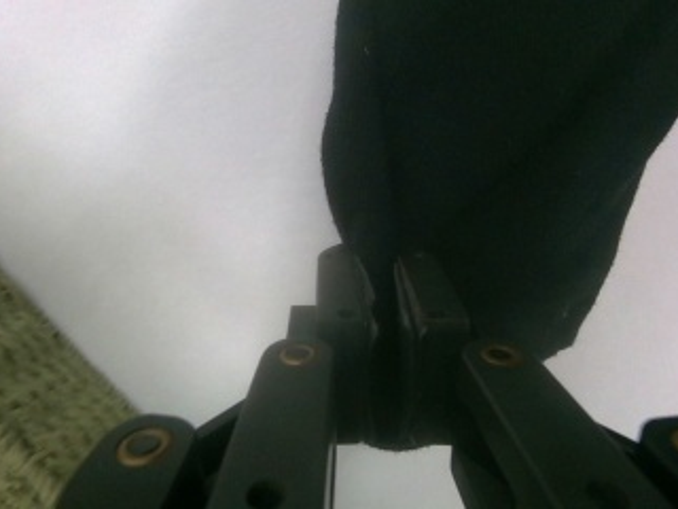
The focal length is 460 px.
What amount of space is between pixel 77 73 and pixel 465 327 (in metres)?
0.22

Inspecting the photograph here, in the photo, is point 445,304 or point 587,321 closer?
point 445,304

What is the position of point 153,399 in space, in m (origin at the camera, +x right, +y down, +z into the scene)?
(-0.088, 0.069, 0.215)

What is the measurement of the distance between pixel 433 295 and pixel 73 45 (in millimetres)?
222

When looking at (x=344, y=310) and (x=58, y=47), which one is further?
(x=58, y=47)

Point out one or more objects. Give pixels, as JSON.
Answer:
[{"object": "black cloth", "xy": [494, 136]}]

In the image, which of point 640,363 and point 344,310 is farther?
point 640,363

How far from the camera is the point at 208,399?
0.714 feet

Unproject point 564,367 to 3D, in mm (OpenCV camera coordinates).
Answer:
(116, 58, 238)

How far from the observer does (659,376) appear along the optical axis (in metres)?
0.24

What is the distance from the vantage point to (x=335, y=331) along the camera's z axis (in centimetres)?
8.2

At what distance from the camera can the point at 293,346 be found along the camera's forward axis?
7.4 centimetres

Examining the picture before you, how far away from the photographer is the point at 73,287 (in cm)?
21.3

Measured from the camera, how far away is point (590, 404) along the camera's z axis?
0.786 ft

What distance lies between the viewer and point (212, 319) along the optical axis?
219 millimetres

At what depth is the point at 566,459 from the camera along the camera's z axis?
0.171 ft

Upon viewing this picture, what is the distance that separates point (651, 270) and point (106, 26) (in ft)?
0.99

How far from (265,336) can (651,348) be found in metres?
0.20
